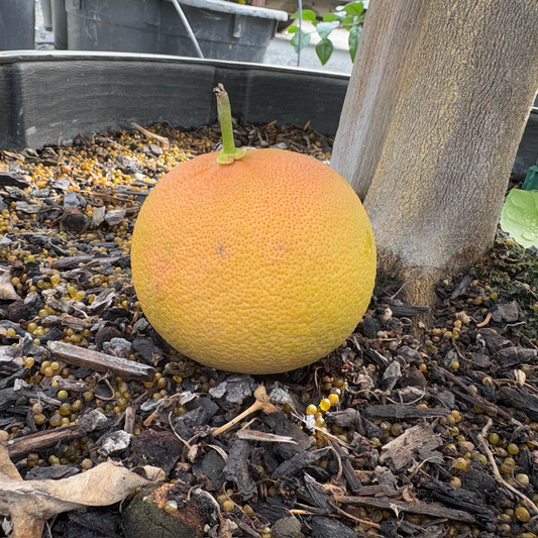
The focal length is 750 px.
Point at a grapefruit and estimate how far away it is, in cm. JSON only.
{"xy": [252, 259], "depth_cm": 27.1}
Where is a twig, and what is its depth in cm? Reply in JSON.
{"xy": [101, 361], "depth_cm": 31.4}
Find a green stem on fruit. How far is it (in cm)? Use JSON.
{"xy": [226, 128], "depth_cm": 28.4}
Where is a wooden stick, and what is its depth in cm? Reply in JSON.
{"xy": [408, 507], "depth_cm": 27.4}
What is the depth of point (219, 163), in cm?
28.7
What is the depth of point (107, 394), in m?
0.309
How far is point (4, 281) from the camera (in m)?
0.358
